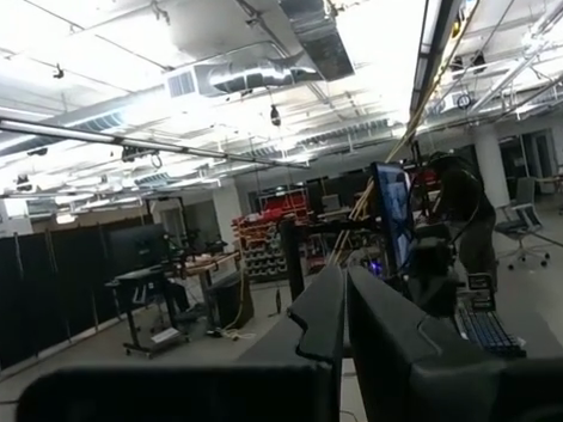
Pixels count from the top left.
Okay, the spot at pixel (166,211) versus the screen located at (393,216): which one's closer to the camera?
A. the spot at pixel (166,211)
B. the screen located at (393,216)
B. the screen located at (393,216)
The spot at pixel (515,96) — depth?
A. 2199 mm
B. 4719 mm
B. 4719 mm
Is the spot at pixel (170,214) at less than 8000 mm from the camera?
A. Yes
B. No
A. Yes
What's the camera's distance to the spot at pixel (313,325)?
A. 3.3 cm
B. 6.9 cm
B. 6.9 cm
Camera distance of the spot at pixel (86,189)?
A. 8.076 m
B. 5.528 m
B. 5.528 m
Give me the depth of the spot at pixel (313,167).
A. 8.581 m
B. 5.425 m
B. 5.425 m
